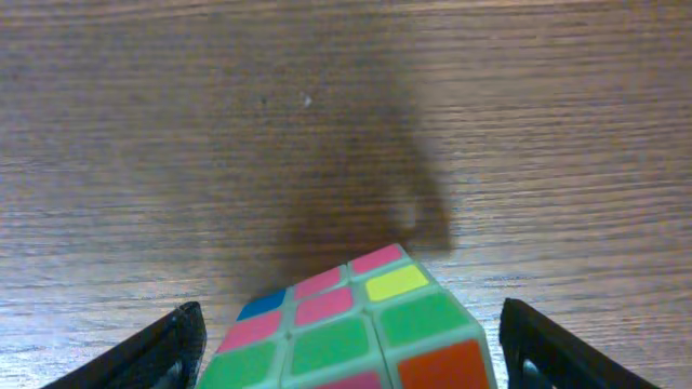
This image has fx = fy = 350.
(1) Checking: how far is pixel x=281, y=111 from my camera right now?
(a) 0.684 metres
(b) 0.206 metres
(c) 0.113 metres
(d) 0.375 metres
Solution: c
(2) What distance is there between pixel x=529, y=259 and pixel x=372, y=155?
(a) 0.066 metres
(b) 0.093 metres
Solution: a
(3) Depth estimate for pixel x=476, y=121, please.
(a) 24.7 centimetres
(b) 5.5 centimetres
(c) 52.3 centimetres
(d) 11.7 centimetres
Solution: d
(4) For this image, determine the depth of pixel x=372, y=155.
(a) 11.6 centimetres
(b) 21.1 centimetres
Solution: a
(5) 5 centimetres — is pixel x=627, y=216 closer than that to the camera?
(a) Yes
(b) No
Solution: b
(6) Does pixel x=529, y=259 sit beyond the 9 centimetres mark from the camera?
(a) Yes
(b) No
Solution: a
